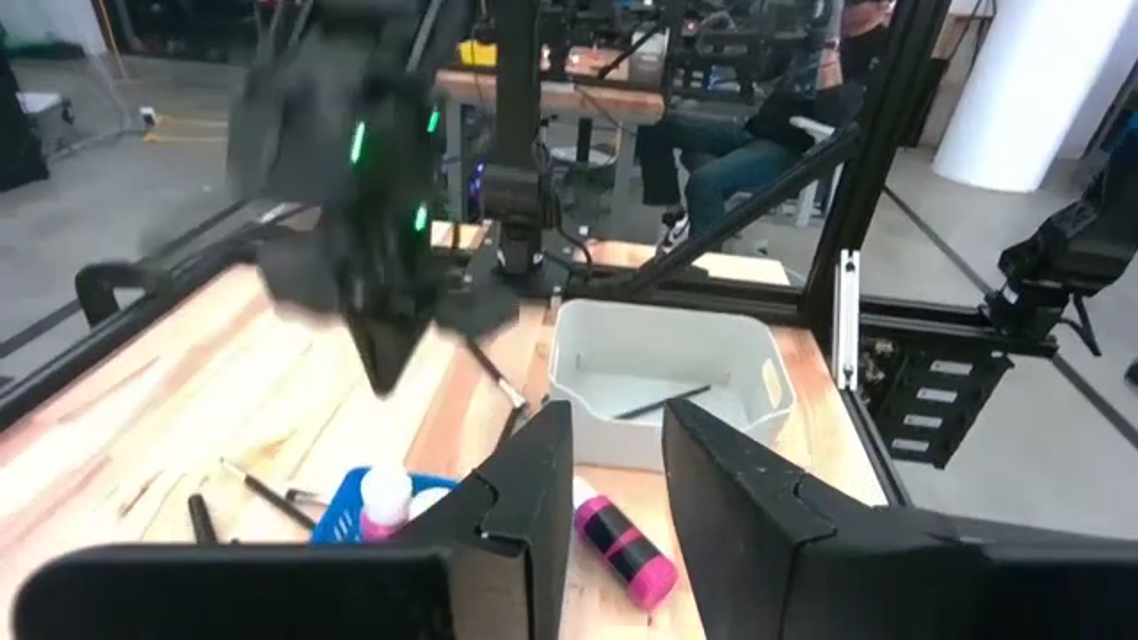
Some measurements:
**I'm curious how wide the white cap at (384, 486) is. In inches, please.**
about 1.0 inches

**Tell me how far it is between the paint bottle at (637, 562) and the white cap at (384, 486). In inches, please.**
about 6.6 inches

